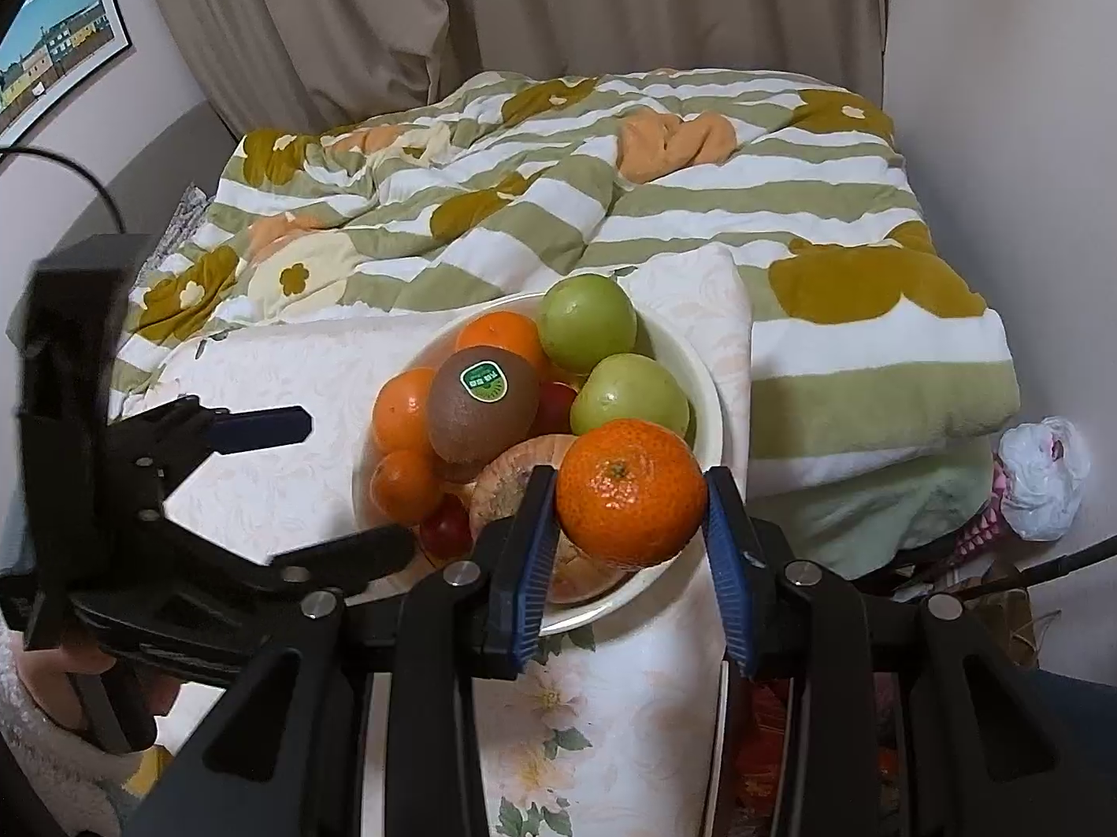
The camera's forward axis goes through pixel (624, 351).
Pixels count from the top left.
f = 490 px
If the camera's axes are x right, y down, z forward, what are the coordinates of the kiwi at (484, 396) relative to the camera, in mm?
(-61, 15, 200)
